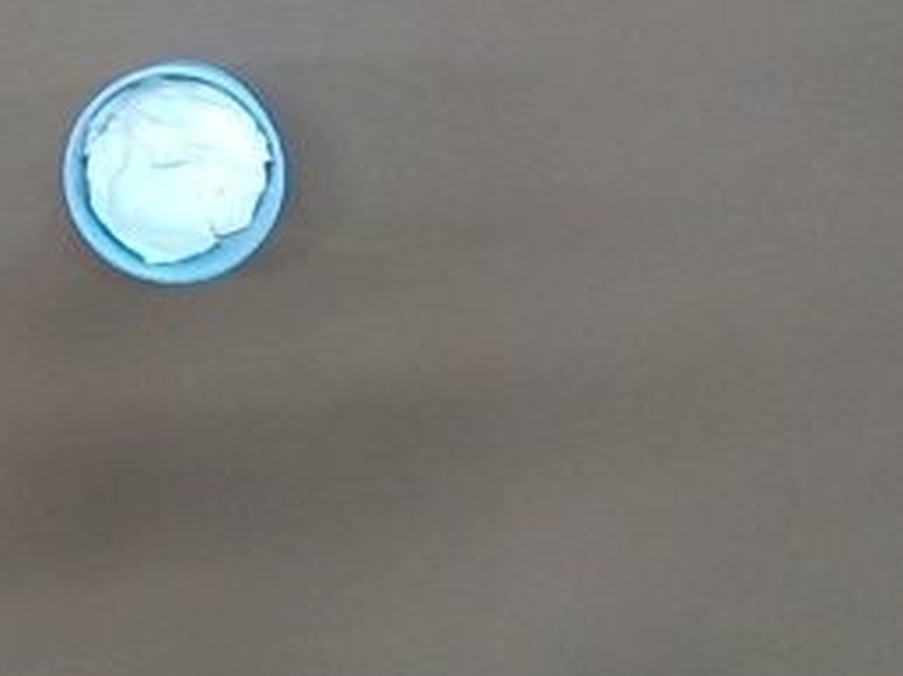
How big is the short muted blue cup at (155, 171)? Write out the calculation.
Physical span: about 8.3 cm
Opposite edges: (64, 171), (285, 171)
Span in the image = 285 - 64 = 221 px
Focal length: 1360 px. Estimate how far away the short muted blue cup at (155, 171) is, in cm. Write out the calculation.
Depth = focal length * physical span / span in the image = 1360 * 8.3 / 221 = 51.1 cm
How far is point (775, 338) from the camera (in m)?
0.619
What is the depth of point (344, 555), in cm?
63.6
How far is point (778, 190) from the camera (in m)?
0.603
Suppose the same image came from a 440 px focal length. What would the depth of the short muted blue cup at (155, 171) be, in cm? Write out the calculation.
Depth = focal length * physical span / span in the image = 440 * 8.3 / 221 = 16.5 cm
